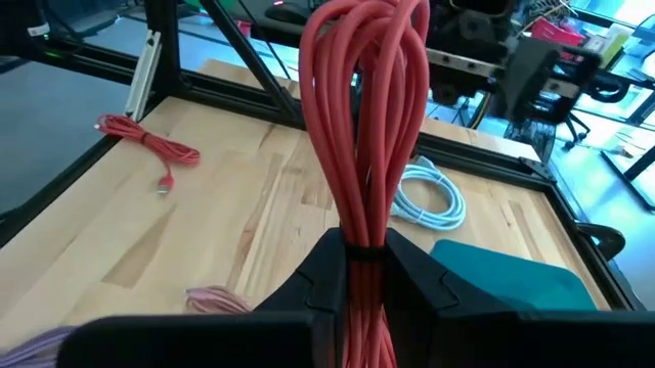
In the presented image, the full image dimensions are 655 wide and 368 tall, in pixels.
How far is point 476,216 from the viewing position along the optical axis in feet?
1.750

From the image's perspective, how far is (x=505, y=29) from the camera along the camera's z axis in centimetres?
24.1

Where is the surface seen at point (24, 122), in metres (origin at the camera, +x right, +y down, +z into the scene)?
(-1.499, -0.304, 1.588)

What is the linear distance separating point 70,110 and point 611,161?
402.8 centimetres

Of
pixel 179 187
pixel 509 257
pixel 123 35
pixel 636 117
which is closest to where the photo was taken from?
pixel 509 257

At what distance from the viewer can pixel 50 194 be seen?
1.228 ft

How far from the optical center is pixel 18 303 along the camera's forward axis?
0.288m

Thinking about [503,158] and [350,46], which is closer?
[350,46]

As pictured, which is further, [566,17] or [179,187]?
[566,17]

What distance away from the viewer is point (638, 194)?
257.6 cm

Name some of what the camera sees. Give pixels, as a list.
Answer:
- coiled red cable (363,134)

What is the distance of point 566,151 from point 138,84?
3324mm

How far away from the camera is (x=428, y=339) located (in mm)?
63

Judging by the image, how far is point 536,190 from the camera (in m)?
0.635

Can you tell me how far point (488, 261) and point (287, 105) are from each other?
393 mm

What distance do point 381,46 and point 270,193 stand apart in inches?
15.51

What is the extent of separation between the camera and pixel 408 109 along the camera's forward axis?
91 mm

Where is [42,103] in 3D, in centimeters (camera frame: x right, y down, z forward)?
(-152.6, -42.6, 171.8)
